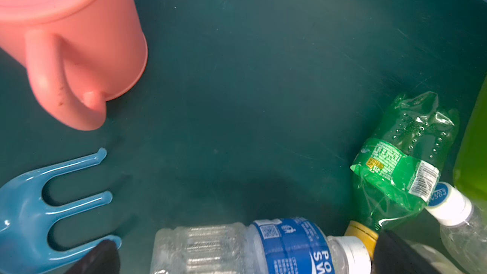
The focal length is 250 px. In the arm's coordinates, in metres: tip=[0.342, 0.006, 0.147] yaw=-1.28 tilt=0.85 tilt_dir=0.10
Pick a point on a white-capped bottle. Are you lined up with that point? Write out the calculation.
White-capped bottle: at (265, 263)
Going straight down, the gripper lands at: (211, 229)
Offset right in the image ≈ 0.034 m
Offset up in the image ≈ -0.020 m
Image right, in the arm's axes = (cos(yaw), sin(yaw)) = (cos(-1.28), sin(-1.28)) = (0.287, -0.958)
Image up, in the arm's axes = (-sin(yaw), cos(yaw)) = (0.958, 0.287)
Move = offset right * image right + offset up * image up = 0.034 * (0.287, -0.958) + (-0.020) * (0.958, 0.287) = (-0.009, -0.038) m
Goal = tip + move = (0.342, 0.006) + (-0.009, -0.038) = (0.333, -0.032) m
Length of the move = sqrt((-0.009)^2 + (-0.038)^2) = 0.039 m
Lined up (within 0.02 m)? 0.039 >= 0.02, so no
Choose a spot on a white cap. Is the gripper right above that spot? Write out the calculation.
White cap: at (449, 207)
Going straight down, the gripper lands at: (211, 229)
Offset right in the image ≈ 0.208 m
Offset up in the image ≈ 0.011 m
Image right, in the arm's axes = (cos(yaw), sin(yaw)) = (cos(-1.28), sin(-1.28)) = (0.287, -0.958)
Image up, in the arm's axes = (-sin(yaw), cos(yaw)) = (0.958, 0.287)
Move = offset right * image right + offset up * image up = 0.208 * (0.287, -0.958) + 0.011 * (0.958, 0.287) = (0.070, -0.196) m
Goal = tip + move = (0.342, 0.006) + (0.070, -0.196) = (0.412, -0.190) m
Length of the move = sqrt(0.070^2 + (-0.196)^2) = 0.208 m
Lined up (within 0.02 m)? 0.208 >= 0.02, so no
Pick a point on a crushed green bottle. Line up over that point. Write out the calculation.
Crushed green bottle: at (399, 161)
Going straight down, the gripper lands at: (211, 229)
Offset right in the image ≈ 0.172 m
Offset up in the image ≈ 0.047 m
Image right, in the arm's axes = (cos(yaw), sin(yaw)) = (cos(-1.28), sin(-1.28)) = (0.287, -0.958)
Image up, in the arm's axes = (-sin(yaw), cos(yaw)) = (0.958, 0.287)
Move = offset right * image right + offset up * image up = 0.172 * (0.287, -0.958) + 0.047 * (0.958, 0.287) = (0.094, -0.151) m
Goal = tip + move = (0.342, 0.006) + (0.094, -0.151) = (0.436, -0.145) m
Length of the move = sqrt(0.094^2 + (-0.151)^2) = 0.178 m
Lined up before moving (within 0.02 m)? 0.178 >= 0.02, so no
